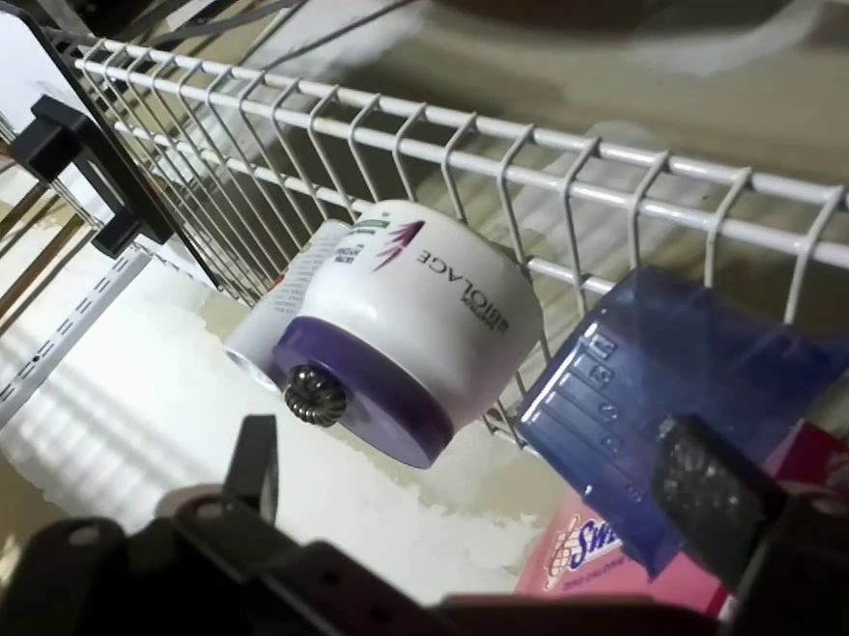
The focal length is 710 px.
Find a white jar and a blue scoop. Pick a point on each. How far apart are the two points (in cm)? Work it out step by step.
White jar: at (415, 326), depth ≈ 28.7 cm
Blue scoop: at (665, 355), depth ≈ 22.6 cm
Offset in the image plane ≈ 7.4 cm
Depth offset = 28.7 − 22.6 = 6.1 cm
Total distance = √(offset in the image plane² + depth offset²) = √(7.4² + 6.1²) = 9.6 cm
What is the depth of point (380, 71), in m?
0.857
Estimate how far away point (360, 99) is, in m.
0.295
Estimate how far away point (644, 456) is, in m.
0.223
